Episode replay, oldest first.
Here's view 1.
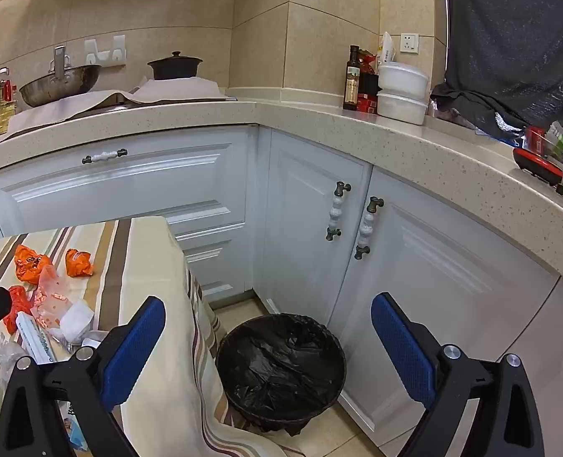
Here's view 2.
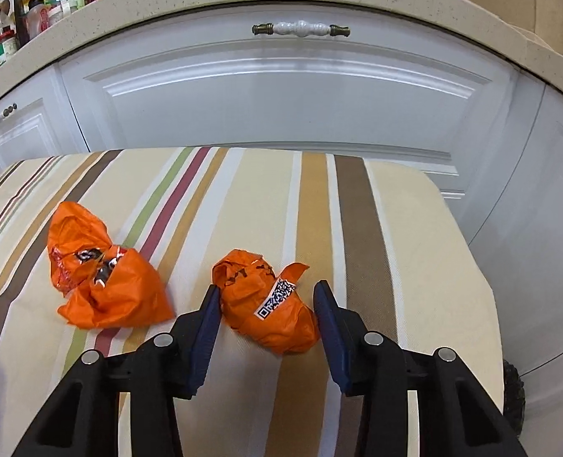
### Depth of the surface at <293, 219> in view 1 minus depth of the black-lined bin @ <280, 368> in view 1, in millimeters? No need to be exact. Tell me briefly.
111 mm farther.

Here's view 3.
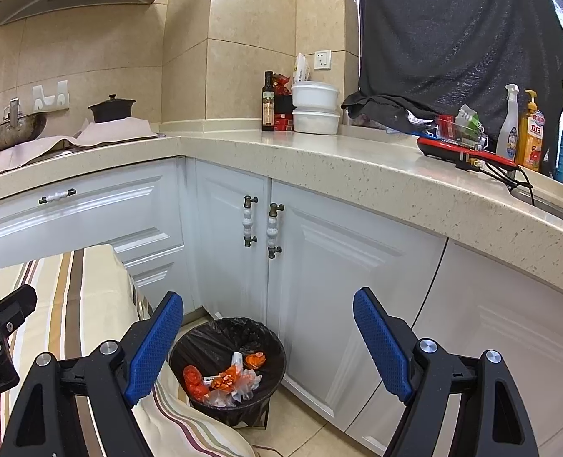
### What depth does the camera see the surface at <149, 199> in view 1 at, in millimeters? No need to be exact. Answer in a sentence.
I'd estimate 619 mm.

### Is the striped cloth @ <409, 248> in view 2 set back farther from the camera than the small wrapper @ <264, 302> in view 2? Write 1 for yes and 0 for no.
1

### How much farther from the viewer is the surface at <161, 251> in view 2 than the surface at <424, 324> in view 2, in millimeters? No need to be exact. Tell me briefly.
Estimated 38 mm.

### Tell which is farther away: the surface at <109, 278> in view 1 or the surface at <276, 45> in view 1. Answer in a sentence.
It would be the surface at <276, 45> in view 1.

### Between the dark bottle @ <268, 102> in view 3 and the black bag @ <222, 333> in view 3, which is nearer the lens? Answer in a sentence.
I'd say the black bag.

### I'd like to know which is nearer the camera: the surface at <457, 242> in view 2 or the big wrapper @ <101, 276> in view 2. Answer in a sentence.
The big wrapper @ <101, 276> in view 2 is closest.

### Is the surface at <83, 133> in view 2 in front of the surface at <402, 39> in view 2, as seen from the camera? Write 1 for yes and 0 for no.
0

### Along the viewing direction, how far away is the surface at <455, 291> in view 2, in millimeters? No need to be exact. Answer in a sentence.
The surface at <455, 291> in view 2 sits about 140 mm away.

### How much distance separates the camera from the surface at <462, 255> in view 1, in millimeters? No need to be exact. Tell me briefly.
Depth: 286 mm.

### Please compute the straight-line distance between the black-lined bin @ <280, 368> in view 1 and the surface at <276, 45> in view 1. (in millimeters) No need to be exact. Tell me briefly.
About 957 mm.

